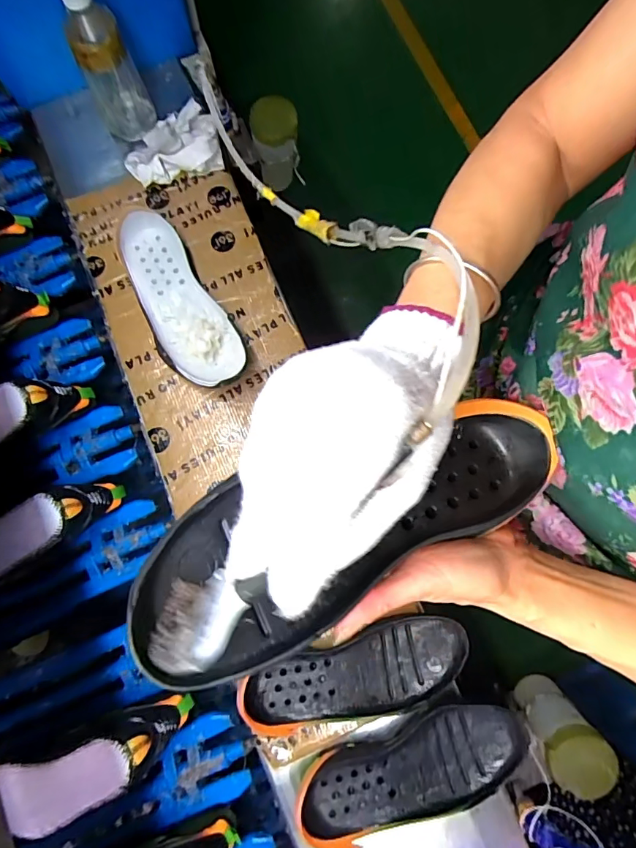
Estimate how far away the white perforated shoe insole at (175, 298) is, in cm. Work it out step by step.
Edges: (126, 215), (228, 381)
True span ≈ 25.7 cm
Span in pixels = √((228 - 126)² + (381 - 215)²) = 195 px
Focal length ≈ 460 px
Depth = focal length × true span / span in pixels = 460 × 25.7 / 195 = 60.6 cm
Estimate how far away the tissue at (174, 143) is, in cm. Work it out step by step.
Edges: (124, 163), (218, 137)
True span ≈ 14.1 cm
Span in pixels = √((218 - 124)² + (163 - 137)²) = 98 px
Depth = focal length × true span / span in pixels = 460 × 14.1 / 98 = 66.2 cm
